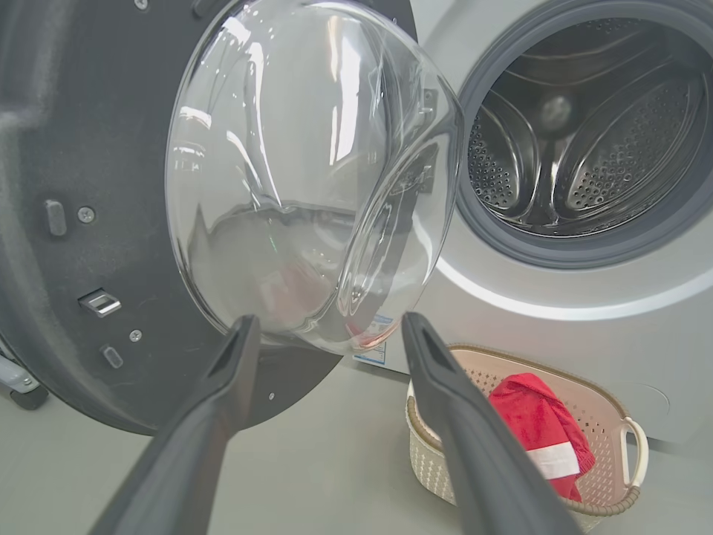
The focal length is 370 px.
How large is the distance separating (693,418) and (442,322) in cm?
37.6

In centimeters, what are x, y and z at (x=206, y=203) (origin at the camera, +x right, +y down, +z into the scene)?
(-7.8, -3.3, 18.4)

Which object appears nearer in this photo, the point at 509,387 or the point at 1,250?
the point at 1,250

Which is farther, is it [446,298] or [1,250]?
[446,298]

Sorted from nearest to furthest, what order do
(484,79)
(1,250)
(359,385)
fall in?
(1,250) < (484,79) < (359,385)

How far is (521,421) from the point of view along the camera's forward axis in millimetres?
466

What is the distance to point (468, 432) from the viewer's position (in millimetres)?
70

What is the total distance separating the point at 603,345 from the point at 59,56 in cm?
65.1

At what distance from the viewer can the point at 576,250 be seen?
51.1 cm

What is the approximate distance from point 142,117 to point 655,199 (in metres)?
0.564

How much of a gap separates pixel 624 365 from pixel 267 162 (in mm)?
589

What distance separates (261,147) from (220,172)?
1.01 inches

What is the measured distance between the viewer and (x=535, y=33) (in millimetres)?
406

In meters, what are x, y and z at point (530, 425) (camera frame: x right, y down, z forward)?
(0.210, 0.192, 0.464)

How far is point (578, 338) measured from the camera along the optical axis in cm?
55.2

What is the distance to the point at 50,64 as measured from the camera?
123mm

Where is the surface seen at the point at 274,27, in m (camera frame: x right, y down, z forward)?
(-0.042, -0.125, 0.184)

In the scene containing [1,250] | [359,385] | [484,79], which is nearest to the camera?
[1,250]

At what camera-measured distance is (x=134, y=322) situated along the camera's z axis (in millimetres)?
178

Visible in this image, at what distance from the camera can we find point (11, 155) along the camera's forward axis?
12.1 centimetres

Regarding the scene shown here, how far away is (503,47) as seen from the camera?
0.422 metres

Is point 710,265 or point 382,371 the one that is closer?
point 710,265

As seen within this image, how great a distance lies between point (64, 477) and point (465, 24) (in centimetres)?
82.9
